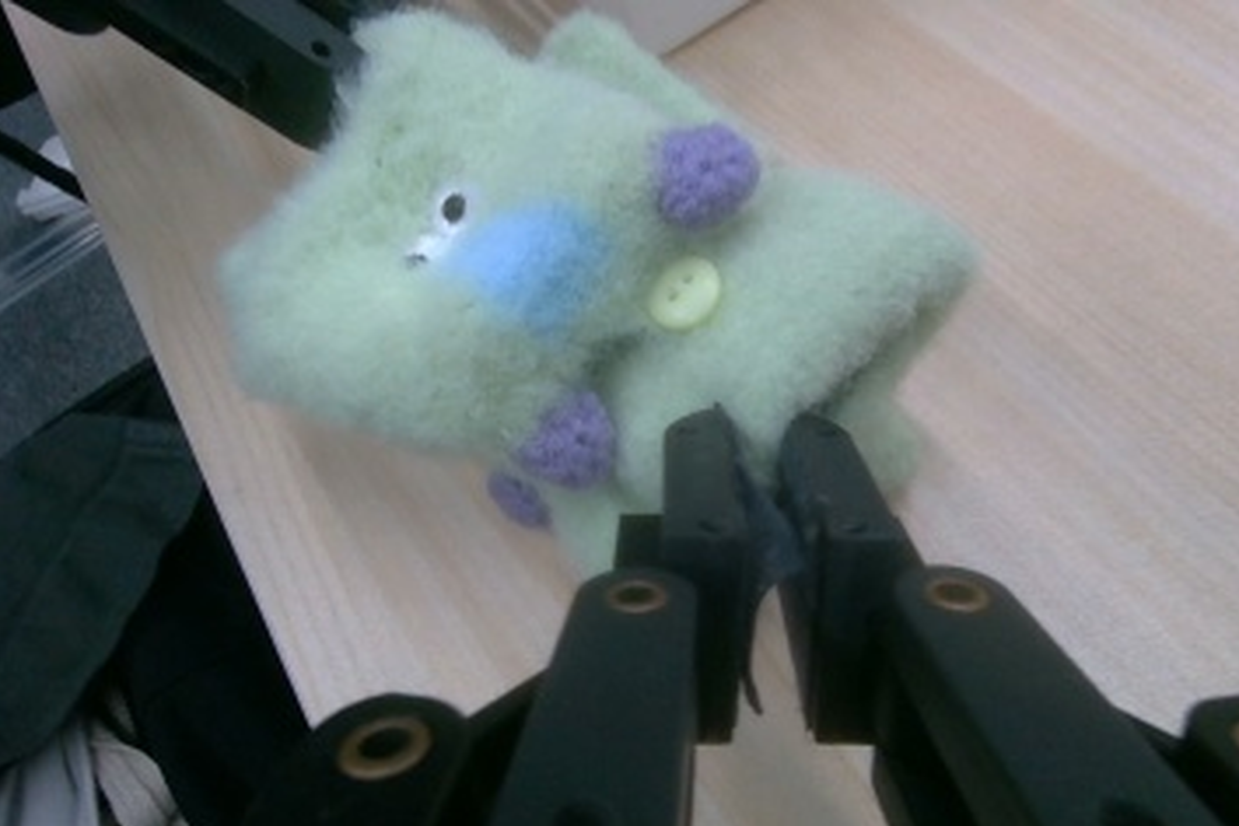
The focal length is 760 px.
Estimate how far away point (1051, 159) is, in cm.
15.5
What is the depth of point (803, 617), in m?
0.080
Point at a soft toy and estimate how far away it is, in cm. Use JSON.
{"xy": [547, 271], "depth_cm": 10.7}
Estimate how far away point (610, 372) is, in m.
0.098
